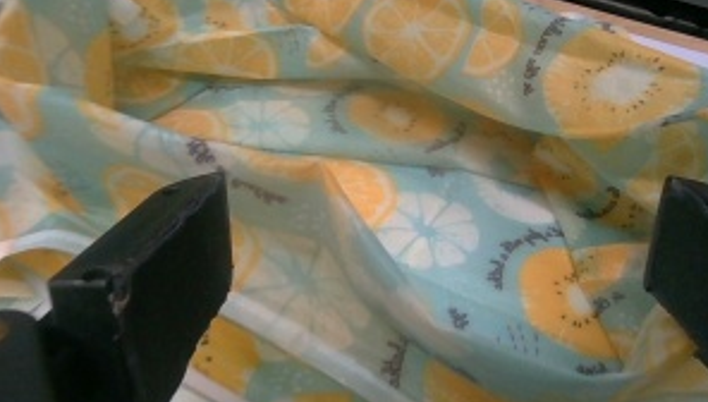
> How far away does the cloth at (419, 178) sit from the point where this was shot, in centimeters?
The camera is 23.1 centimeters from the cloth at (419, 178).
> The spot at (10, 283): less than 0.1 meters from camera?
No
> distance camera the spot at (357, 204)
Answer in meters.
I'd say 0.218 meters.
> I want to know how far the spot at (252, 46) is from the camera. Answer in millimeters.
Around 250 millimeters.
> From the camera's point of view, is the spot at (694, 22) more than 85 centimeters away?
Yes
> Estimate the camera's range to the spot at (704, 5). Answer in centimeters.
Its depth is about 143.9 centimeters.
